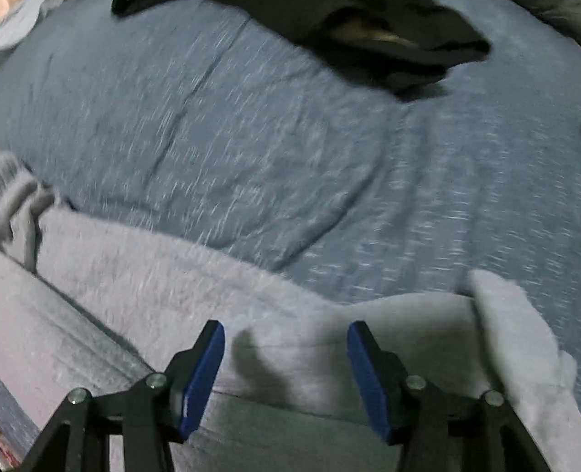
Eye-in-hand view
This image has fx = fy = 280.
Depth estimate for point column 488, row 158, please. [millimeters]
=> 193 mm
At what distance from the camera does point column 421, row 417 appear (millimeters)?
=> 57 mm
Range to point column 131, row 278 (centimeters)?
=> 16.9 cm
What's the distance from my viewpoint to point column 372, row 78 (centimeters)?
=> 22.5 cm
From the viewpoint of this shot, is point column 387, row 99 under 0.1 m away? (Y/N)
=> N
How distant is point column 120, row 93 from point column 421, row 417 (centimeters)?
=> 36.5 cm
